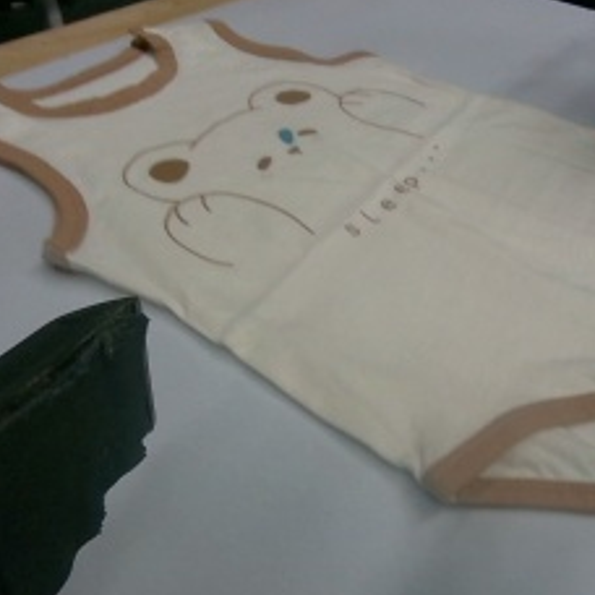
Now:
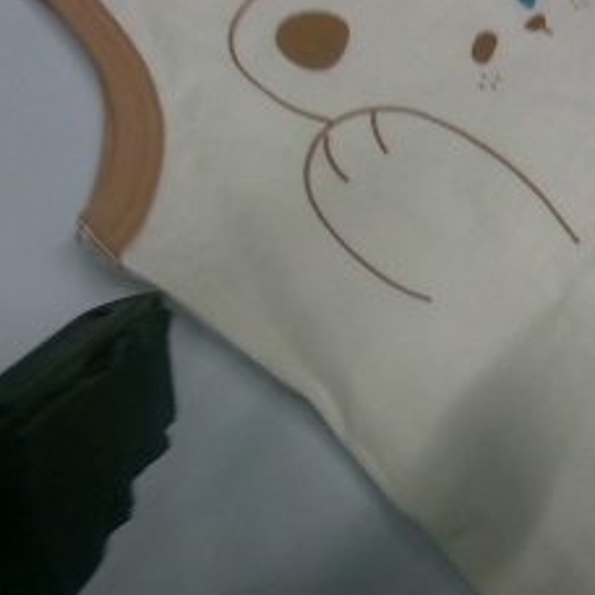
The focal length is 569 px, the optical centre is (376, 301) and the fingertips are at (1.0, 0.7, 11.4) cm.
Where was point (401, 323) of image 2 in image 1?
[217, 274]
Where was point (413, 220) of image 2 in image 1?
[224, 235]
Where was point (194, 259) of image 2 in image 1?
[106, 258]
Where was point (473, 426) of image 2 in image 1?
[255, 307]
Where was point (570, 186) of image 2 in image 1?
[310, 212]
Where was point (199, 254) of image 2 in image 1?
[108, 256]
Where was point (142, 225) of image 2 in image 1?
[77, 247]
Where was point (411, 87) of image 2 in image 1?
[223, 183]
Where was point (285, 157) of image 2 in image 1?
[154, 218]
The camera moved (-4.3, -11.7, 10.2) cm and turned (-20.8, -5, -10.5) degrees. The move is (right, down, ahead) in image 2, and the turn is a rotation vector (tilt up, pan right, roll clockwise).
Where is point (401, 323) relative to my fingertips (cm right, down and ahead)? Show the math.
In image 1: (217, 274)
Lens distortion: small
With the camera's turn undone = (217, 274) rotated by (20.8, 5, 10.5) degrees = (285, 30)
Shift in y = 30 − 323 = -293 px
Pixels from centre = 30 − 301 = -271 px
Depth = (focal length × move down − pixels from centre × move ahead) ÷ shift = (569 × (-11.7) − (-271) × 10.2) ÷ (-293) = (-6657.3 − (-2764.2)) ÷ (-293) = -3893.1 ÷ (-293) = 13.3 cm
Right of the camera = (x − centre x) × depth ÷ focal length = (401 − 376) × 13.3 ÷ 569 = 0.6 cm
Down from the camera = (y − centre y) × depth ÷ focal length = (323 − 301) × 13.3 ÷ 569 = 0.5 cm
Offset = (right, down, depth) − fingertips = (0.6, 0.5, 13.3) − (1.0, 0.7, 11.4) = (-0.4, -0.2, 1.9) cm
Would closing now pinch that exact spot? no
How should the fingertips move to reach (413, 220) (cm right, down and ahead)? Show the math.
In image 1: (224, 235)
Lens distortion: small
With the camera's turn undone = (224, 235) rotated by (20.8, 5, 10.5) degrees = (297, -16)
Shift in y = -16 − 220 = -236 px
Pixels from centre = -16 − 301 = -317 px
Depth = (focal length × move down − pixels from centre × move ahead) ÷ shift = (569 × (-11.7) − (-317) × 10.2) ÷ (-236) = (-6657.3 − (-3233.4)) ÷ (-236) = -3423.9 ÷ (-236) = 14.5 cm
Right of the camera = (x − centre x) × depth ÷ focal length = (413 − 376) × 14.5 ÷ 569 = 0.9 cm
Down from the camera = (y − centre y) × depth ÷ focal length = (220 − 301) × 14.5 ÷ 569 = -2.1 cm
Offset = (right, down, depth) − fingertips = (0.9, -2.1, 14.5) − (1.0, 0.7, 11.4) = (-0.1, -2.8, 3.1) cm
Would closing now pinch that exact spot? no
